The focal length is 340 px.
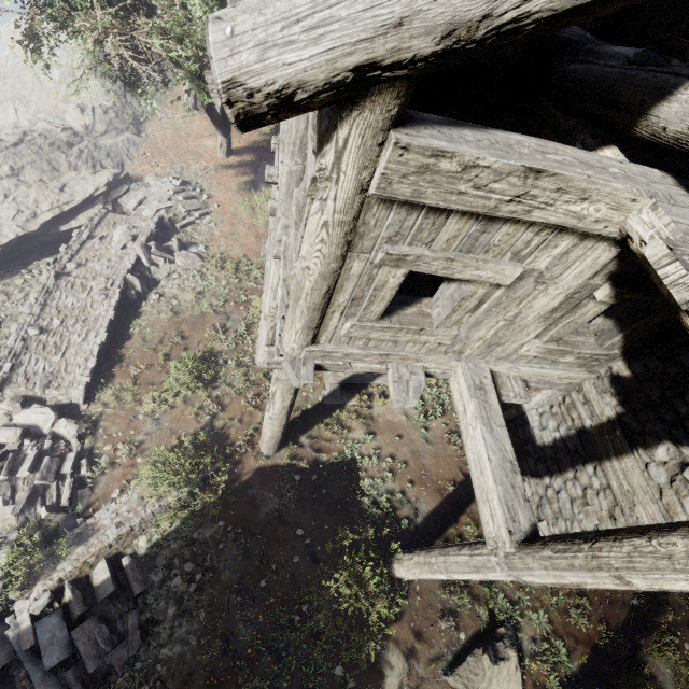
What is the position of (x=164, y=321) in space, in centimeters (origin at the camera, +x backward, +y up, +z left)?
(-990, 67, 518)

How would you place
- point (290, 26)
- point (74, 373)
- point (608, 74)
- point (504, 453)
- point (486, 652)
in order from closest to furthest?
1. point (290, 26)
2. point (608, 74)
3. point (504, 453)
4. point (486, 652)
5. point (74, 373)

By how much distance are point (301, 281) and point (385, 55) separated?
194cm

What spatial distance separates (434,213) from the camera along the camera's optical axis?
269 cm

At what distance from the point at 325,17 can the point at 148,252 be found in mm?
11156

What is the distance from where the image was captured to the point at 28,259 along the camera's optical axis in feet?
35.5

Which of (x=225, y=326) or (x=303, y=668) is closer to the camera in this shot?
(x=303, y=668)

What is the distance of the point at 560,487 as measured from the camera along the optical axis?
571cm

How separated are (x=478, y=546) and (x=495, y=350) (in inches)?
96.6

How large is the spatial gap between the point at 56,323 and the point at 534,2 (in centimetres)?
1122

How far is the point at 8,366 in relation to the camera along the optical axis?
8062mm

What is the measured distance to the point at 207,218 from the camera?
12922 millimetres

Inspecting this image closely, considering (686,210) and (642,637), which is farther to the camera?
(642,637)

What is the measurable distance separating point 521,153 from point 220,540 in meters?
7.72

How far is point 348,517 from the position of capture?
706cm

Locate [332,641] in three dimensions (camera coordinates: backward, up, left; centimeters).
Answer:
(-598, -515, 22)

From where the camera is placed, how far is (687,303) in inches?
78.7

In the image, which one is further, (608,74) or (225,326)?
(225,326)

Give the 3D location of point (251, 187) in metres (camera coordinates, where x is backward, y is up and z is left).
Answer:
(-14.44, 6.56, 3.90)

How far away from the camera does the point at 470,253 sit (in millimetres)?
3102

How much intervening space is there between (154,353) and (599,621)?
1144 cm

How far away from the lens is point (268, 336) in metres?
7.77

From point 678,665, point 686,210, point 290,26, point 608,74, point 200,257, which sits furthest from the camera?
point 200,257
